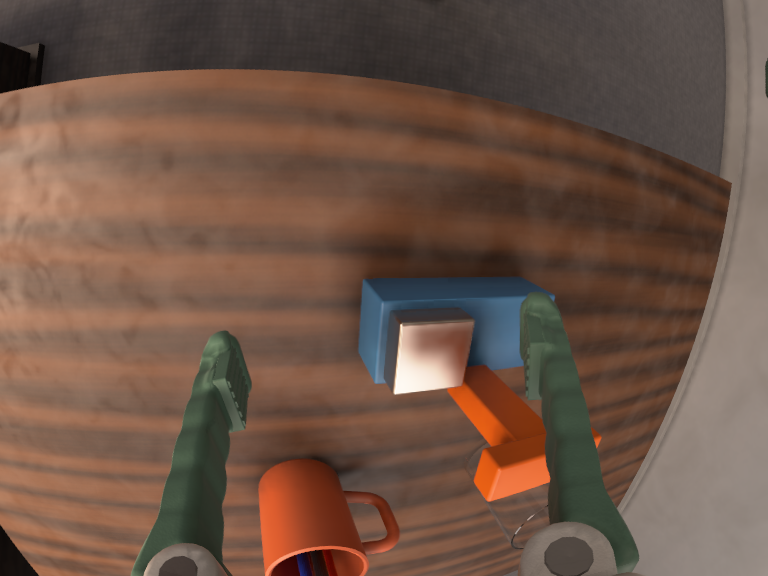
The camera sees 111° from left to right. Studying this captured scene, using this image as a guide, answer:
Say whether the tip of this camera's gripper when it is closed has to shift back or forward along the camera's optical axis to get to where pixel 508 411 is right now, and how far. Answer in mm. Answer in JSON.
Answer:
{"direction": "forward", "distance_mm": 51}

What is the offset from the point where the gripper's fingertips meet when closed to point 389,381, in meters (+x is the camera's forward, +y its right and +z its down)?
(0.071, 0.005, 0.034)

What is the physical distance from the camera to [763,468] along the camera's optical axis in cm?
123.3

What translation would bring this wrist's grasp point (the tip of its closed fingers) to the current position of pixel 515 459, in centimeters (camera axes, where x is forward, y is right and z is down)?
(0.5, 6.8, 6.1)

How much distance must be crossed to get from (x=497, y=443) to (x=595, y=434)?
0.06m

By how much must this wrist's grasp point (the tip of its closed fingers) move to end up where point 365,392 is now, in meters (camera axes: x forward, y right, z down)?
(0.143, -0.013, 0.061)

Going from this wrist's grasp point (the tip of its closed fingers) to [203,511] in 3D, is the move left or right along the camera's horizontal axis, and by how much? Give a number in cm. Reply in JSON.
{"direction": "left", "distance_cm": 4.5}

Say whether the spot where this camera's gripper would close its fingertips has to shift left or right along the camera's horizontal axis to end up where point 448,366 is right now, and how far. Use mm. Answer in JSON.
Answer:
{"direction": "right", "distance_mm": 43}

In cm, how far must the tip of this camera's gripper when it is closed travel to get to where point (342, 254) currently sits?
11.4

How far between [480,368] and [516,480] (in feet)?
0.34

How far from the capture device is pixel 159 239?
23.2cm

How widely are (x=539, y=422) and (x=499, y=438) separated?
27 mm

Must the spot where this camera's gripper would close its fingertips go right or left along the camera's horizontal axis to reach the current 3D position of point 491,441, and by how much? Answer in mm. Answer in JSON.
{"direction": "right", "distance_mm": 67}

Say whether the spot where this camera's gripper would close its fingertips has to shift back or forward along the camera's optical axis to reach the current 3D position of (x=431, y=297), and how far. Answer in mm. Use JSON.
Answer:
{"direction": "forward", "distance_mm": 81}

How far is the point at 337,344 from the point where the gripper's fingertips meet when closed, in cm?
12.7

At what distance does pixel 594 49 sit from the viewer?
3.604ft

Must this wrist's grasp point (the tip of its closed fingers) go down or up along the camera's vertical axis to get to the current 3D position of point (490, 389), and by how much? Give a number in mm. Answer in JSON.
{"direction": "down", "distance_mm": 42}

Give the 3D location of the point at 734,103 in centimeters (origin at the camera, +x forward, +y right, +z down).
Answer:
(134.8, 184.9, -97.3)

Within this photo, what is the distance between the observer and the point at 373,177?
26.3 centimetres

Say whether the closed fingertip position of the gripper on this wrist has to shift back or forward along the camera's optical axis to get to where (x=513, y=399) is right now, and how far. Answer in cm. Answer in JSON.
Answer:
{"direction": "forward", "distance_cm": 6.3}
